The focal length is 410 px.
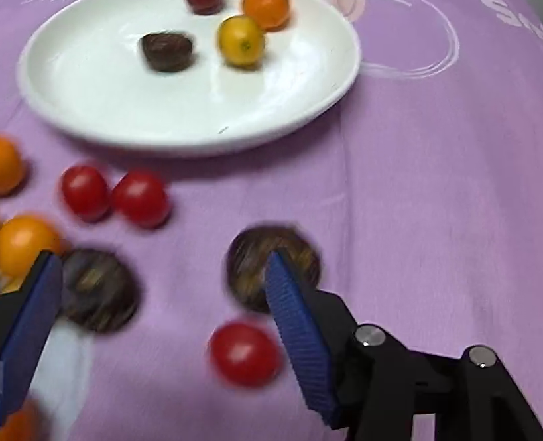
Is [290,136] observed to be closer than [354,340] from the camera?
No

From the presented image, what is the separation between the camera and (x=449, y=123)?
0.26 metres

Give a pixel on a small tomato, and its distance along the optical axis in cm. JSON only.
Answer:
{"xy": [244, 354], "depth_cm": 15.4}

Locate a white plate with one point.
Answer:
[185, 132]

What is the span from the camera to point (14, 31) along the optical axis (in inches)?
12.44

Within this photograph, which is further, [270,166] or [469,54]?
[469,54]

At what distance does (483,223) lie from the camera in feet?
0.72

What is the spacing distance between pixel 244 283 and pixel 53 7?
1.202ft

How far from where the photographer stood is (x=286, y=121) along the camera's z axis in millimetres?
213

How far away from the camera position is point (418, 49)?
1.029 feet

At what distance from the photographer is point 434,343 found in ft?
0.58

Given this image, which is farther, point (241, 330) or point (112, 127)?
point (112, 127)

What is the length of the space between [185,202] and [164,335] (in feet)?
0.26

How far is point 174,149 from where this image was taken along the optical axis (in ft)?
0.66

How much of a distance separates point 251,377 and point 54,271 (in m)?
0.09

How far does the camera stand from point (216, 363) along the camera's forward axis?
15.7cm

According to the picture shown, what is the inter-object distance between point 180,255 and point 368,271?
0.312 ft

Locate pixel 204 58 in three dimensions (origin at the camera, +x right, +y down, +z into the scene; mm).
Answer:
(-49, -126, 297)

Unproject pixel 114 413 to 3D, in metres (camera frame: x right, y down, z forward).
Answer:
(-0.061, 0.085, 0.152)
